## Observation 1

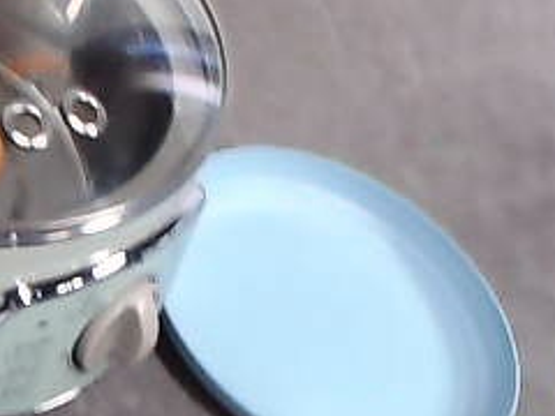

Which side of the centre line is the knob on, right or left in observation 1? left
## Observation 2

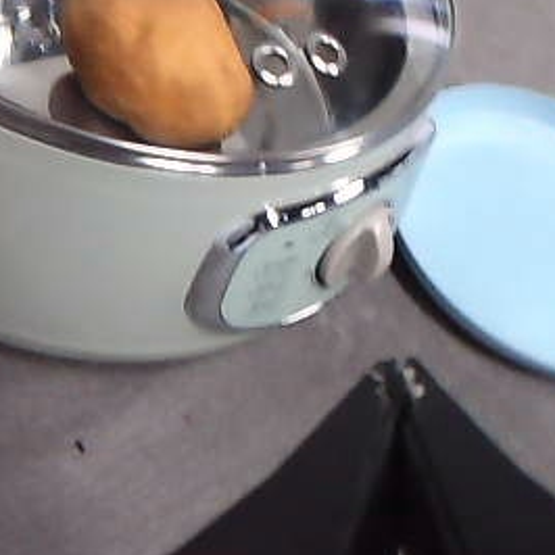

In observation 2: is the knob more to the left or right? right
